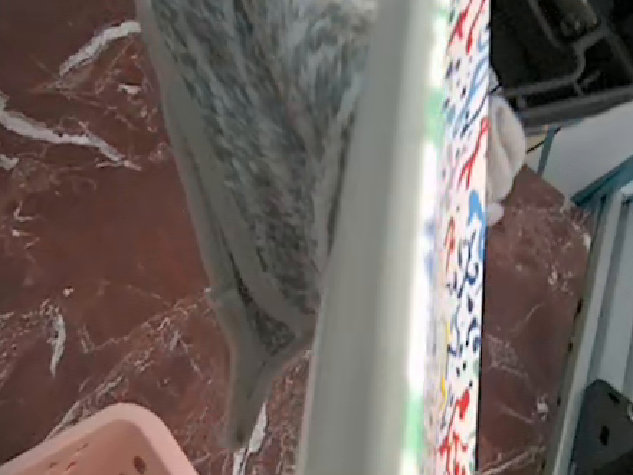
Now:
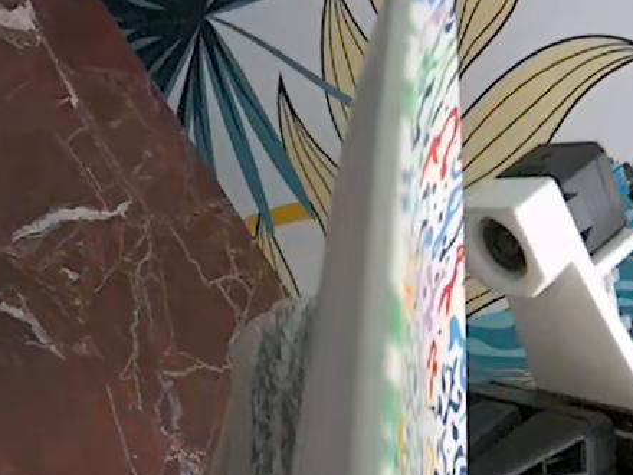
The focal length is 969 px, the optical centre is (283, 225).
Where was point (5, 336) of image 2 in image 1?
[73, 164]
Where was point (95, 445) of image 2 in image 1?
[193, 240]
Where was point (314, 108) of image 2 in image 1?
out of view
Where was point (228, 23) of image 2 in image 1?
out of view
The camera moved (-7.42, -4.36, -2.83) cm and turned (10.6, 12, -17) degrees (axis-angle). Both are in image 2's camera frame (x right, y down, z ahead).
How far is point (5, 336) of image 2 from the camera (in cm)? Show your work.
In image 1: (73, 164)
Lens distortion: small, but non-square pixels can throw off triangulation
Depth: about 55.0 cm
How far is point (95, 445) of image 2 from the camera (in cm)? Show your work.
In image 1: (193, 240)
Lens distortion: small, but non-square pixels can throw off triangulation
Depth: about 56.6 cm
